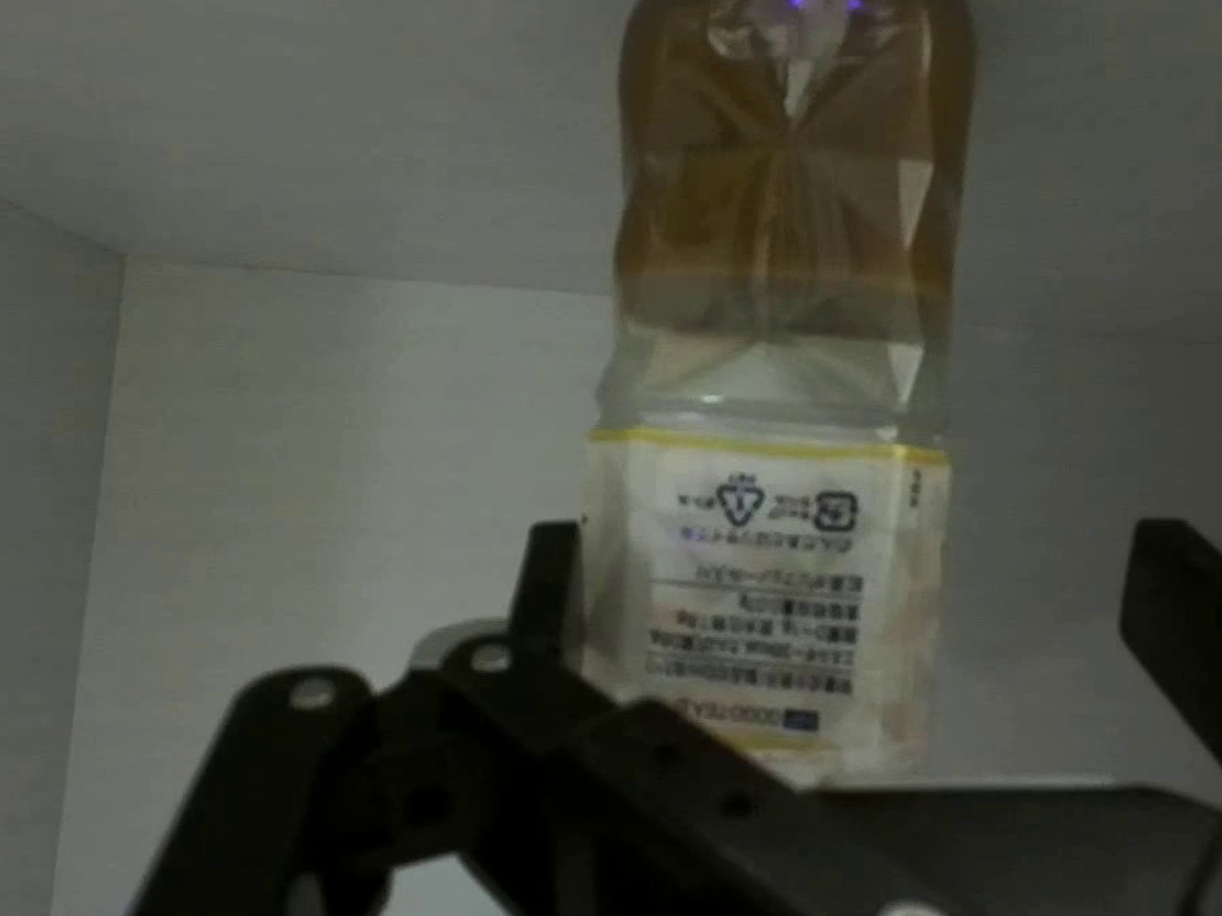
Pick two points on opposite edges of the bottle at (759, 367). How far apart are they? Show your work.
Physical size ≈ 5.1 cm
Edge pixels: (612, 353), (939, 385)
Size in the image = √((939 - 612)² + (385 - 353)²) = 329 px
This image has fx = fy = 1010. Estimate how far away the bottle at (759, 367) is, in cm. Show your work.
Depth = focal length × physical size / size in the image = 1010 × 5.1 / 329 = 15.7 cm
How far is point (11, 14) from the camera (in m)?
0.213
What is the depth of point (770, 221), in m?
0.155
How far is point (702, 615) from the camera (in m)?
0.147
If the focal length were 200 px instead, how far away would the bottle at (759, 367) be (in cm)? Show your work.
Depth = focal length × physical size / size in the image = 200 × 5.1 / 329 = 3.1 cm
